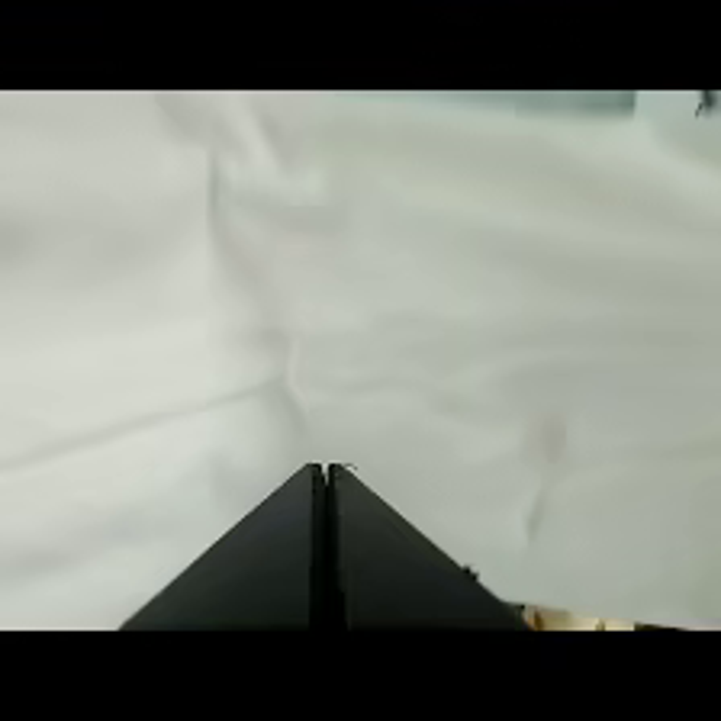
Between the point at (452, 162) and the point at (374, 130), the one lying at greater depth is the point at (452, 162).
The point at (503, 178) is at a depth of 15.1 inches.
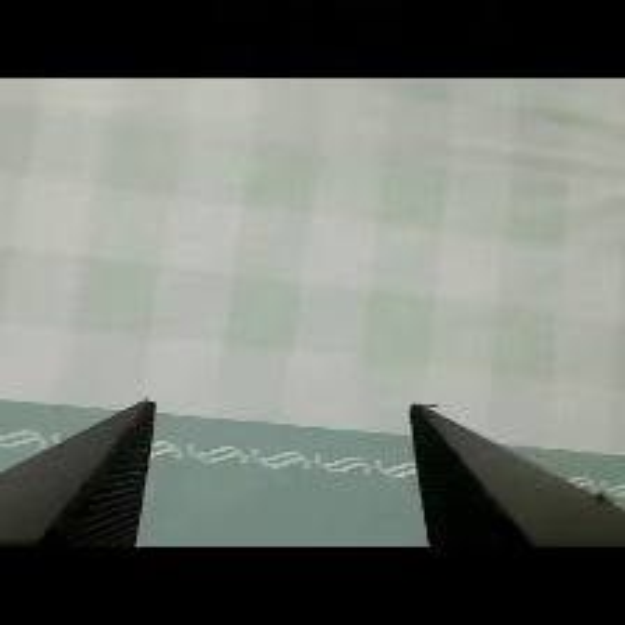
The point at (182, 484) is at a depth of 14.0 inches.
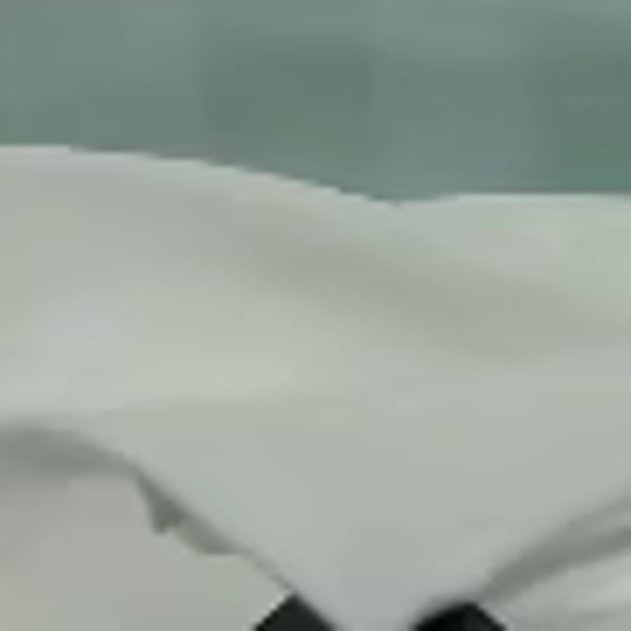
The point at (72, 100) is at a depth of 10.8 inches.
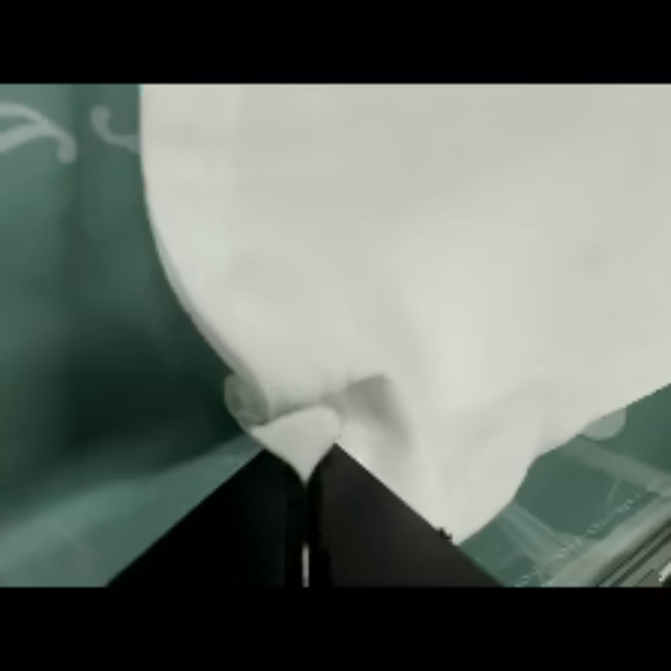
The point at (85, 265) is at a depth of 4.4 inches.
